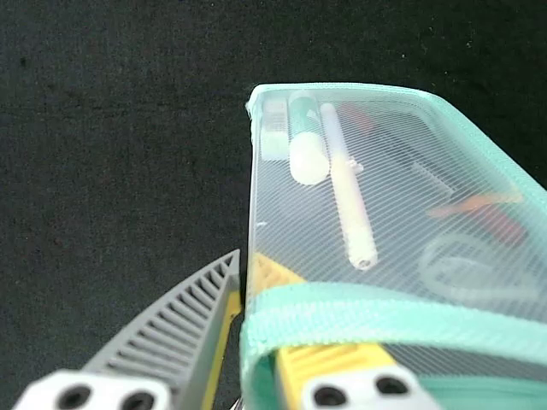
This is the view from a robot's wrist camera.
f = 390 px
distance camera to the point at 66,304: 295mm
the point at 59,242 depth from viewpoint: 296mm
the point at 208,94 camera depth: 284mm
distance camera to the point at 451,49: 266mm
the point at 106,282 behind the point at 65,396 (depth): 219mm
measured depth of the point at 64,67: 296mm
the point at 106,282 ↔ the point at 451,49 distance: 299mm
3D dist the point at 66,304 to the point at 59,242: 48mm
